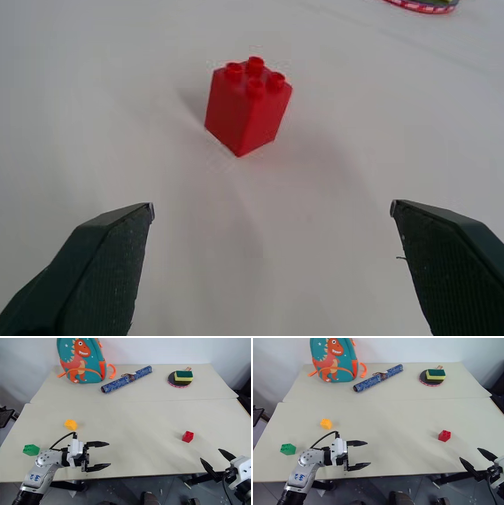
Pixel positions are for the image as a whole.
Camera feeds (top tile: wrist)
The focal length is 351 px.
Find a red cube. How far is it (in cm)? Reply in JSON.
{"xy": [247, 106], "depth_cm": 17.6}
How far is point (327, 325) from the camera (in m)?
0.14
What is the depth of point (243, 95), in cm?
17.6
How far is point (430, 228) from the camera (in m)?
0.08
